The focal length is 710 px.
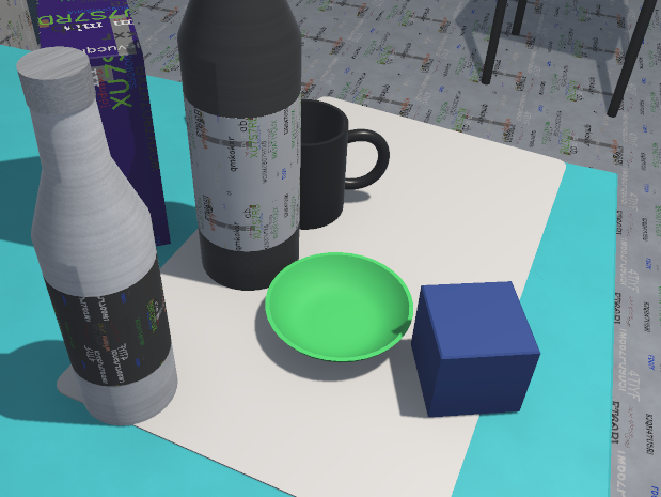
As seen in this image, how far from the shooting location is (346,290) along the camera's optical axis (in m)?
0.534

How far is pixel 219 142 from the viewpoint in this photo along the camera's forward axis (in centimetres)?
45.0

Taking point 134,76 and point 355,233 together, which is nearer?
point 134,76

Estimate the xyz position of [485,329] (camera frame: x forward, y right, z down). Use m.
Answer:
(0.435, 0.095, 0.050)

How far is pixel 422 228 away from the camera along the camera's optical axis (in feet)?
1.963

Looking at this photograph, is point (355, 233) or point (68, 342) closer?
point (68, 342)

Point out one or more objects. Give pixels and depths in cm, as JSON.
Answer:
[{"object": "bowl", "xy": [339, 307], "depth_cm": 52.2}, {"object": "cube", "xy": [472, 348], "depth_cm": 42.4}, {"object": "bottle", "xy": [96, 247], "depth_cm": 35.3}]

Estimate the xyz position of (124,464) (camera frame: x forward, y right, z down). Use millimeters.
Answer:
(429, -123, 128)

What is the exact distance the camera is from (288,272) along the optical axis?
523 mm

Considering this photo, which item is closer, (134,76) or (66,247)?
(66,247)

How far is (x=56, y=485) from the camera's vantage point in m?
0.418

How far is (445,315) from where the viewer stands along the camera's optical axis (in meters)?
0.443

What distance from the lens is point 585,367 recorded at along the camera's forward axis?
0.496 metres

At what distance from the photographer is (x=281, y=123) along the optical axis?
17.73 inches

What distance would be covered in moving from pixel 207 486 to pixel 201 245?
184mm

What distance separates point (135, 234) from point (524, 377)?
9.74 inches

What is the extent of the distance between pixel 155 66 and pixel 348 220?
1.721 metres

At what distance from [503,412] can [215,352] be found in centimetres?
19.7
